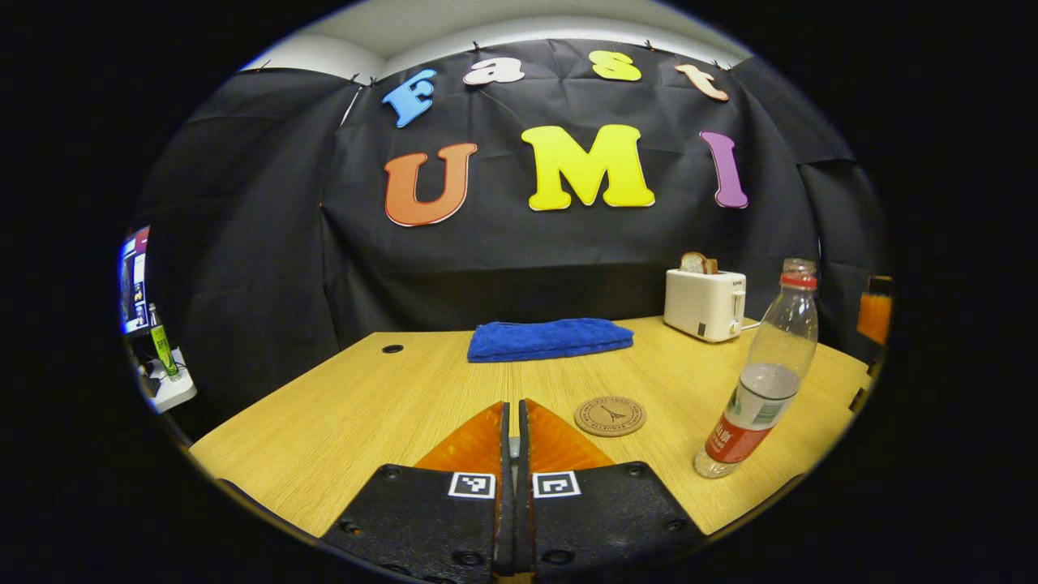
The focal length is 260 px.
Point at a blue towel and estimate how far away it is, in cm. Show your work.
Pixel: (506, 341)
Edge pixels: (470, 343), (632, 335)
Apparent size = √((632 - 470)² + (343 - 335)²) = 162 px
Physical size ≈ 33.4 cm
Depth = focal length · physical size / apparent size = 260 · 33.4 / 162 = 53.6 cm
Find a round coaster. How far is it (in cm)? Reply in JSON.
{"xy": [611, 416], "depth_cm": 27.6}
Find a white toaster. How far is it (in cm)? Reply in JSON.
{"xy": [704, 302], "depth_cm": 43.0}
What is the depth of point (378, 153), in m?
0.677
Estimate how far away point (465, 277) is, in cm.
67.9
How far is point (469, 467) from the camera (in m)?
0.079
